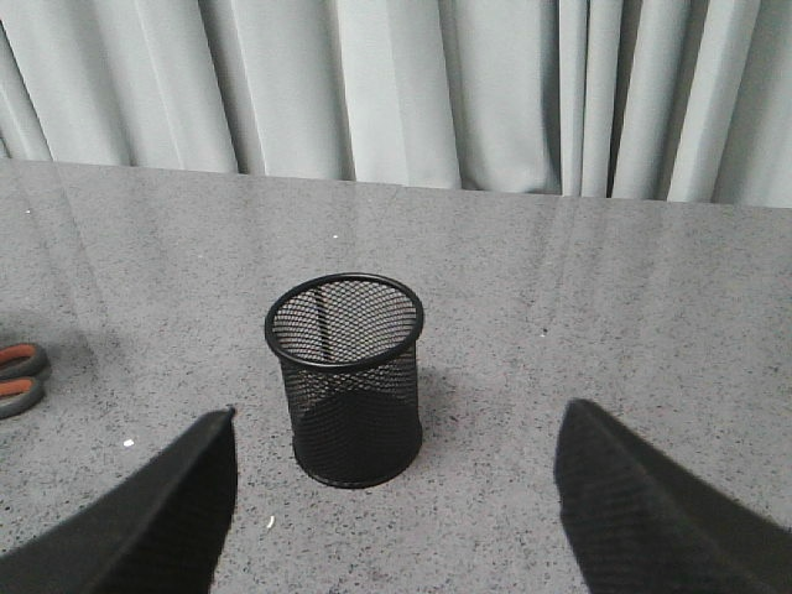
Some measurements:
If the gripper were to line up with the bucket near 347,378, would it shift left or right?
left
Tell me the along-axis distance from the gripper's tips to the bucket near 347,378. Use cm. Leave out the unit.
17
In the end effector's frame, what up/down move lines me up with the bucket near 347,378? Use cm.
down: 8
